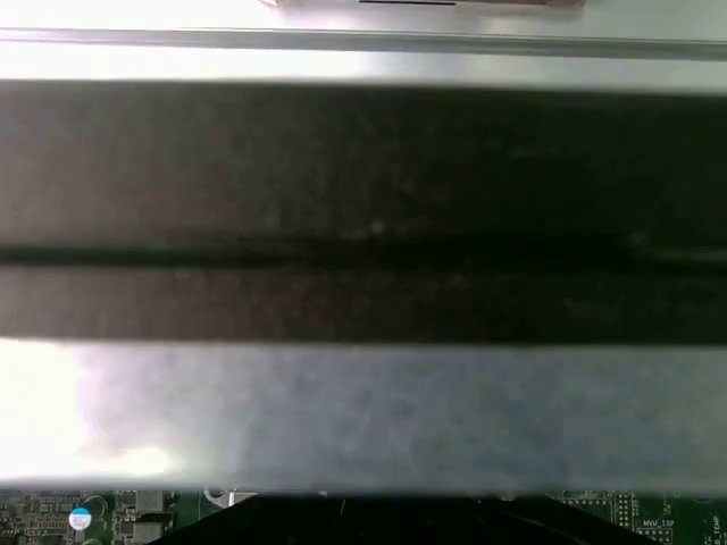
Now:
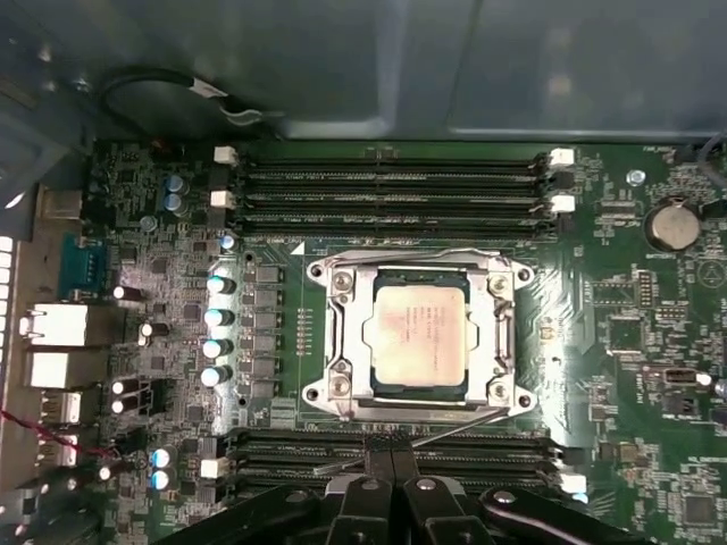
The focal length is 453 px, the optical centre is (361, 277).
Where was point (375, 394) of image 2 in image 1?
out of view
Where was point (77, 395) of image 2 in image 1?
out of view
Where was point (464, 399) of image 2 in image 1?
out of view
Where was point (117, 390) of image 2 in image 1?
out of view
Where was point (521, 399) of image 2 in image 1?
out of view
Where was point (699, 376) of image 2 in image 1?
out of view
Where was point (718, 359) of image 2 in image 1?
out of view
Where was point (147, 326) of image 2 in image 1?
out of view
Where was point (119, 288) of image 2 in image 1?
out of view
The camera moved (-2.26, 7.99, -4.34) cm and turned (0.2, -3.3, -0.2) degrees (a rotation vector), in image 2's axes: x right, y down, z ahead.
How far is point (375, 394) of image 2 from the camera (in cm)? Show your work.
Same point in image 1: out of view, so can't triangulate
Estimated depth ≈ 19.8 cm
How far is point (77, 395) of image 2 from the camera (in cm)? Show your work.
Same point in image 1: out of view, so can't triangulate
Estimated depth ≈ 19.2 cm
